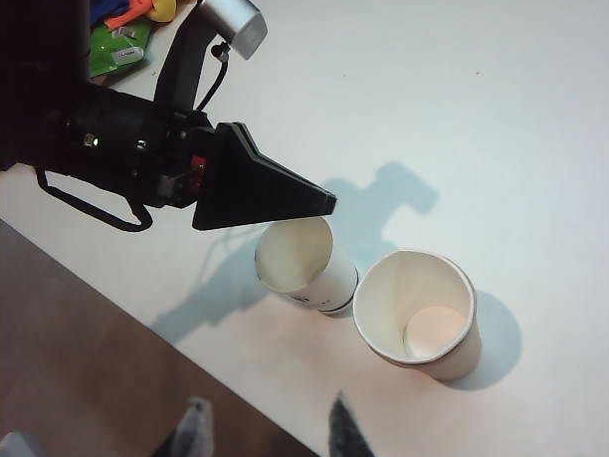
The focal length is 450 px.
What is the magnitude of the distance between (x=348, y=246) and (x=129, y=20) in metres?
0.67

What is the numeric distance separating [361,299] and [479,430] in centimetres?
13.4

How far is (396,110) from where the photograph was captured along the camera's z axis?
50.1 centimetres

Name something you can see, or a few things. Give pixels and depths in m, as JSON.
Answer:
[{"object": "lone logo cup", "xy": [309, 264], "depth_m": 0.420}]

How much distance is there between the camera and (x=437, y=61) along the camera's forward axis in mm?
506

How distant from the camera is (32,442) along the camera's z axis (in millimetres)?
546

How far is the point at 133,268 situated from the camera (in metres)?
0.58

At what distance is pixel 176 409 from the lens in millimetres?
1362

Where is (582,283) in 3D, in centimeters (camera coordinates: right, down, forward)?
(20.7, 4.1, 33.5)

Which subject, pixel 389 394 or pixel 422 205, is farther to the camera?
pixel 422 205

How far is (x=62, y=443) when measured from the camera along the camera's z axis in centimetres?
150.8

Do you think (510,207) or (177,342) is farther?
(177,342)

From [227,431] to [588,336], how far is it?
1133mm

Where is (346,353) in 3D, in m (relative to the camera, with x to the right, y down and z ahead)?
(0.037, 0.110, 0.395)

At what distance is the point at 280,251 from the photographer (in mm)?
397

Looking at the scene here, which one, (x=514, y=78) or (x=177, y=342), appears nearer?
(x=514, y=78)

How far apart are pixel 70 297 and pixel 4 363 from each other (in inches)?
15.10

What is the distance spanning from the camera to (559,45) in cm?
44.0
